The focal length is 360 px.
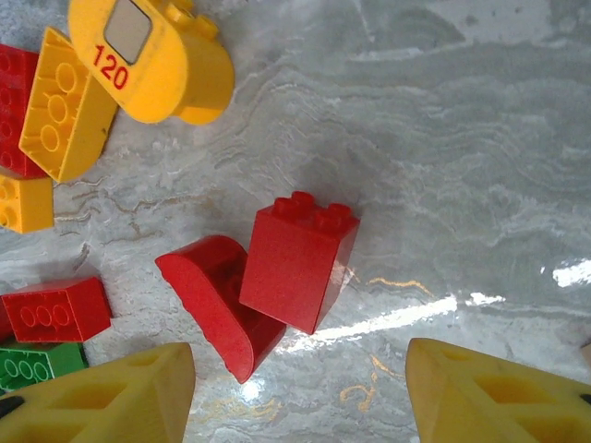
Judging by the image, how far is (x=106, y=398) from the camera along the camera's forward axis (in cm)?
7.1

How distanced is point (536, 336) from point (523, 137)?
72 millimetres

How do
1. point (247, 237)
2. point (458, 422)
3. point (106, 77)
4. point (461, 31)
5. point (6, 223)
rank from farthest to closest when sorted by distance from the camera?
point (6, 223)
point (247, 237)
point (106, 77)
point (461, 31)
point (458, 422)

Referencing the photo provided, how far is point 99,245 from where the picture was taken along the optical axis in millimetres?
209

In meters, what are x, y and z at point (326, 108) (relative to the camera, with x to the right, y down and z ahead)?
(0.012, -0.045, 0.142)

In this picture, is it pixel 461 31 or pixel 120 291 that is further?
pixel 120 291

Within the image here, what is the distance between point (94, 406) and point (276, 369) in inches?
4.63

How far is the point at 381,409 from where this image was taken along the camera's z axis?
0.16m

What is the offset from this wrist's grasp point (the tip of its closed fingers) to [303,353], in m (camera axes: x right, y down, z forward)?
(0.002, 0.027, 0.078)

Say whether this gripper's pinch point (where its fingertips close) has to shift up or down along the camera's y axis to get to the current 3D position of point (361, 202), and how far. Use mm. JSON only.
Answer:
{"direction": "up", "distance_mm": 43}

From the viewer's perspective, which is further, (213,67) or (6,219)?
(6,219)

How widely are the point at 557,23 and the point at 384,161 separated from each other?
6.6 cm

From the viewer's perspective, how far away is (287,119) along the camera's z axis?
14.9 centimetres

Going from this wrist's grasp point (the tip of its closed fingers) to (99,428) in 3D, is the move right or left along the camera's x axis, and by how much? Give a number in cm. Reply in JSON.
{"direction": "left", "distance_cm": 3.2}

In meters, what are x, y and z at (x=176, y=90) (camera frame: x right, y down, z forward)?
(-0.043, -0.047, 0.129)

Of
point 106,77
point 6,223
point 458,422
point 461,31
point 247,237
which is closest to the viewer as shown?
point 458,422

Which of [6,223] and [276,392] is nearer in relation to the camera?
[276,392]

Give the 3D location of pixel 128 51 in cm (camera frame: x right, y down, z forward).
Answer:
(-6.2, -6.3, 13.3)

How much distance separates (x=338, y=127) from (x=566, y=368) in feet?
0.40

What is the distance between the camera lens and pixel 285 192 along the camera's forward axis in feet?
0.51

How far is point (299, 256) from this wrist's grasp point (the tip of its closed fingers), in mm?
40

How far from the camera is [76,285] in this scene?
0.651 feet

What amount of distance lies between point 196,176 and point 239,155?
27mm

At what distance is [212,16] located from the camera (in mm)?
151

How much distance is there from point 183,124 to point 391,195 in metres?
0.10

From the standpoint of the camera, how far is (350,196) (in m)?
0.14

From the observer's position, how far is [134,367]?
0.08 metres
